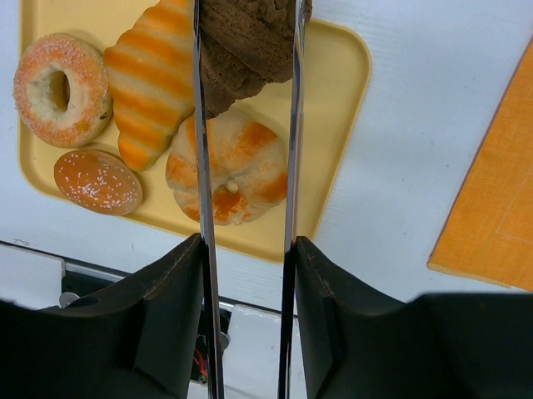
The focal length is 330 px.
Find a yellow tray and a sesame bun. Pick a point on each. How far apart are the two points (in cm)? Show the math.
Yellow tray: at (337, 56), depth ≈ 27.2 cm
Sesame bun: at (92, 178), depth ≈ 28.5 cm
Gap in the image plane ≈ 23.7 cm
Depth gap = 28.5 - 27.2 = 1.3 cm
Straight-line distance = √(gap in the image plane² + depth gap²) = √(23.7² + 1.3²) = 23.7 cm
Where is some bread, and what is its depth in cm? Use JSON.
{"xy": [148, 62], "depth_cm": 24.7}
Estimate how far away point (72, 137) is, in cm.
28.9
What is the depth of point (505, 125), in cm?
27.3
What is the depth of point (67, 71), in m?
0.269
